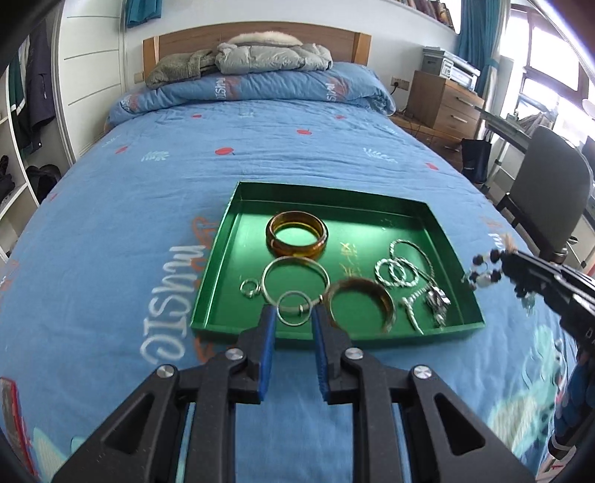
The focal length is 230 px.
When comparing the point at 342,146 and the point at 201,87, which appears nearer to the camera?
the point at 342,146

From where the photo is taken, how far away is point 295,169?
0.420 metres

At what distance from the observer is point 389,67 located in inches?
47.71

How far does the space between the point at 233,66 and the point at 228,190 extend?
894mm

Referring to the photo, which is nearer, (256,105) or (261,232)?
(261,232)

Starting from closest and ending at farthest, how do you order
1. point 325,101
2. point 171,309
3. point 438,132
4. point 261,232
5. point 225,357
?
point 225,357 < point 171,309 < point 261,232 < point 325,101 < point 438,132

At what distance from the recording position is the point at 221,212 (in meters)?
0.312

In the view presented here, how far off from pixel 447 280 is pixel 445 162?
59.9 centimetres

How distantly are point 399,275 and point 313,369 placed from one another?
15.4cm

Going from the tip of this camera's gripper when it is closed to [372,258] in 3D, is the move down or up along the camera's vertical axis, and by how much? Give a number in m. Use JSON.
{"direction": "up", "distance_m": 0.025}

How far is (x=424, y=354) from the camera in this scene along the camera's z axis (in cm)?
18.9

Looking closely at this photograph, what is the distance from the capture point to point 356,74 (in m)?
0.954

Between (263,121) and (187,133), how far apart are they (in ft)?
0.791

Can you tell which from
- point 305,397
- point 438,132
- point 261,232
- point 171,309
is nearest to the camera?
point 305,397

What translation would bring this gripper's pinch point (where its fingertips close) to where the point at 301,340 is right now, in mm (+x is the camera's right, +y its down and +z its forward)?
(5, 37, 41)

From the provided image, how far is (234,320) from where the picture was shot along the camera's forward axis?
0.672ft

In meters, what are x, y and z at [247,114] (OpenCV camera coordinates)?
(-0.170, -0.491, 0.707)

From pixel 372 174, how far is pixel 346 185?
0.317ft

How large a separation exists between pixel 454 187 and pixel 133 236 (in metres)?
0.694

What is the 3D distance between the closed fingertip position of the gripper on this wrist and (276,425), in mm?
110

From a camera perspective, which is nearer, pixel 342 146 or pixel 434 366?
pixel 434 366

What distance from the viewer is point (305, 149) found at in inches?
19.23

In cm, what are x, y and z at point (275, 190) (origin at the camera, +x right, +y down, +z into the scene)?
(-2.7, -8.7, 32.0)

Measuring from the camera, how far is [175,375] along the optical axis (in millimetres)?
60

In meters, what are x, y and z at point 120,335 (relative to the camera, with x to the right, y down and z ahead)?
(-0.181, 0.088, 0.174)

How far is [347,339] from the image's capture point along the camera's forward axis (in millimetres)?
91

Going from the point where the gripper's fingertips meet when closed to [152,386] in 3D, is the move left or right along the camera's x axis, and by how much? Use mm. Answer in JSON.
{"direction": "left", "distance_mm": 44}
